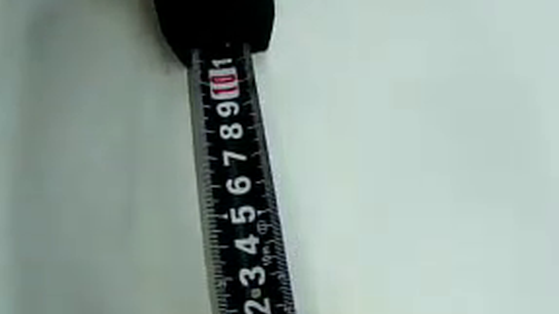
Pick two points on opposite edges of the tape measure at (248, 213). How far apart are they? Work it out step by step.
Physical size ≈ 2.4 cm
Edge pixels: (202, 221), (277, 208)
Size in the image = sqrt((277 - 202)^2 + (221 - 208)^2) = 76 px
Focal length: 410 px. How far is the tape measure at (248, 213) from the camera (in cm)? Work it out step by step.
Depth = focal length * physical size / size in the image = 410 * 2.4 / 76 = 12.9 cm
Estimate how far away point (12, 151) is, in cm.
15.8
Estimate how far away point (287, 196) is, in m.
0.144
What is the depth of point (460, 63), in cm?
16.0
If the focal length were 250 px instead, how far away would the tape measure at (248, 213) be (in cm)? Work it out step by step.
Depth = focal length * physical size / size in the image = 250 * 2.4 / 76 = 7.9 cm
